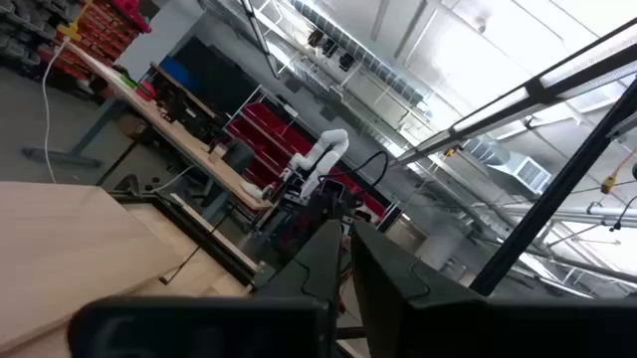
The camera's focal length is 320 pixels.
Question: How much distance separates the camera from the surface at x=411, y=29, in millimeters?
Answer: Around 2888mm

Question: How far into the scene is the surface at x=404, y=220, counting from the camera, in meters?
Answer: Around 4.409m

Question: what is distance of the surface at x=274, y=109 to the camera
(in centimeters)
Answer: Around 414.8cm

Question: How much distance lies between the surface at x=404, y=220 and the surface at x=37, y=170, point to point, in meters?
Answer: Around 3.845m

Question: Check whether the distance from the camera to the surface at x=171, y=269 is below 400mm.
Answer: No

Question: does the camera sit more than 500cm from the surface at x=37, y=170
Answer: No

